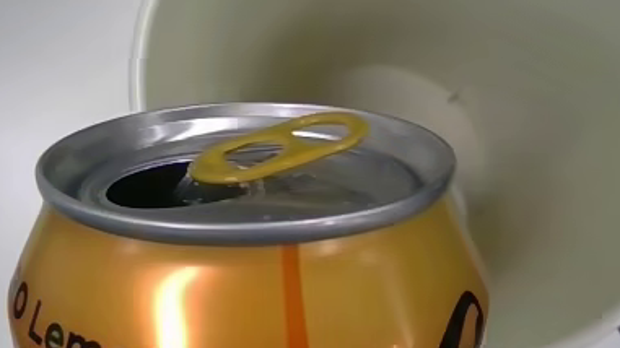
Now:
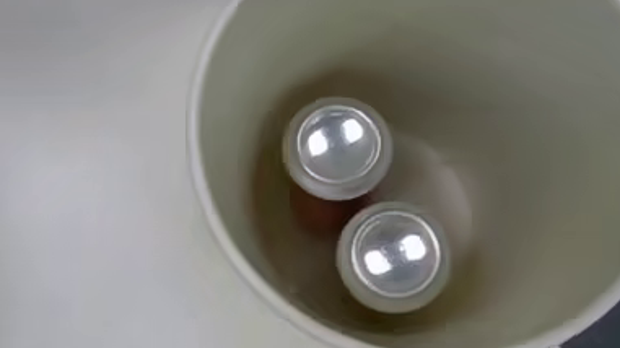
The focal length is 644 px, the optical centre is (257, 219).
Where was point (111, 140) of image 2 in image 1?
[78, 105]
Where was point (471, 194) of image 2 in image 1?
[480, 129]
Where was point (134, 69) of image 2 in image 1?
[94, 21]
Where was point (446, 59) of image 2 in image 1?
out of view
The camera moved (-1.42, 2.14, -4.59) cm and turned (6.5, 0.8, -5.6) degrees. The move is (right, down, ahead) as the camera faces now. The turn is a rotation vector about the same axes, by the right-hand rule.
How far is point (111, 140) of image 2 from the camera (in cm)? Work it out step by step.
In image 1: (78, 105)
Lens distortion: small
With the camera's turn undone = (78, 105) rotated by (-6.5, -0.8, 5.6) degrees = (79, 162)
Disparity in x = 79 - 111 = -32 px
Pixels from centre = 79 - 257 = -178 px
Depth = (focal length · move right - pixels from centre · move ahead) / disparity = (644 · (-1.42) - (-178) · (-4.59)) / (-32) = (-914.48 - 817.02) / (-32) = -1731.5 / (-32) = 54.1 cm
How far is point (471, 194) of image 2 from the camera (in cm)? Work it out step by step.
In image 1: (480, 129)
Lens distortion: small
With the camera's turn undone = (480, 129) rotated by (-6.5, -0.8, 5.6) degrees = (472, 224)
Disparity in y = 224 - 194 = 30 px
Pixels from centre = 224 - 219 = 5 px
Depth = (focal length · move down - pixels from centre · move ahead) / disparity = (644 · 2.14 - 5 · (-4.59)) / 30 = (1378.16 - (-22.95)) / 30 = 1401.11 / 30 = 46.7 cm
